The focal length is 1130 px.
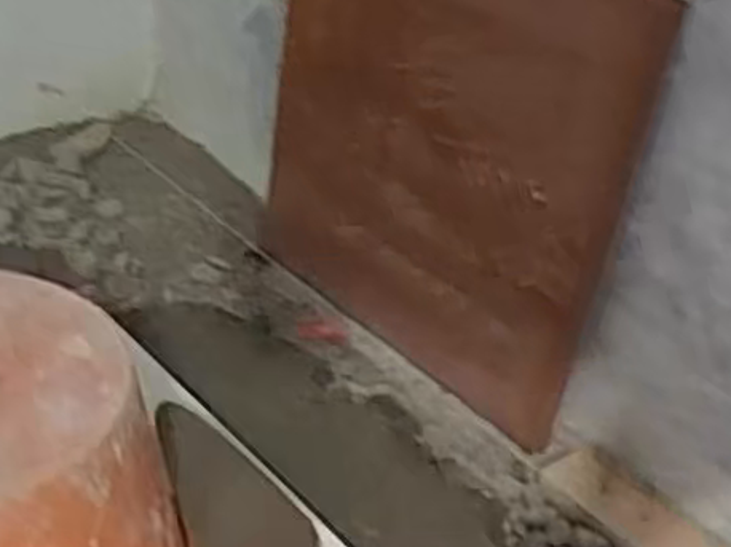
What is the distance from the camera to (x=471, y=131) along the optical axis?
3.166 ft

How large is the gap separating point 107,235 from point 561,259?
20.00 inches

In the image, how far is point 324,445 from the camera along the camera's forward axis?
942 millimetres

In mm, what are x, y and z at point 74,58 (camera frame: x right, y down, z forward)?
(-352, -258, 1402)

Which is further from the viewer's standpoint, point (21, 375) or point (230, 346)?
point (230, 346)

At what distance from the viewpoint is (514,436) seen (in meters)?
1.041

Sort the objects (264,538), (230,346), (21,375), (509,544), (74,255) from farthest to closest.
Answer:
(74,255)
(230,346)
(509,544)
(264,538)
(21,375)

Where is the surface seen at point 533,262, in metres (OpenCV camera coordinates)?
(0.144, -0.009, 0.968)

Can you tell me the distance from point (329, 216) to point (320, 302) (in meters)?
0.089

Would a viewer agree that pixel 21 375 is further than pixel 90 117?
No

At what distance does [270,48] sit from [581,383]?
530mm

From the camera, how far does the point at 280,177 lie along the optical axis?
1.205 m

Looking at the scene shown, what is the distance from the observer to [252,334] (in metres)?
1.086

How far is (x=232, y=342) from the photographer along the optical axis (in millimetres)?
1069

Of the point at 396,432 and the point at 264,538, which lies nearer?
the point at 264,538

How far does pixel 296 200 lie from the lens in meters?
1.183

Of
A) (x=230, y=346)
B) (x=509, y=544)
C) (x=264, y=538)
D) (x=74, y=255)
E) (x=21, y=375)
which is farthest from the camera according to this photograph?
(x=74, y=255)

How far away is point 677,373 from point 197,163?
0.689 metres

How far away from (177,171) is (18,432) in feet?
2.603

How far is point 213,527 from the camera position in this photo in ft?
2.529

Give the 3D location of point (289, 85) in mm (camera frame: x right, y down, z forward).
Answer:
(-76, -187, 1157)

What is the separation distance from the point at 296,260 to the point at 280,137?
127 mm

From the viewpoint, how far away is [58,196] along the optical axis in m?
1.279
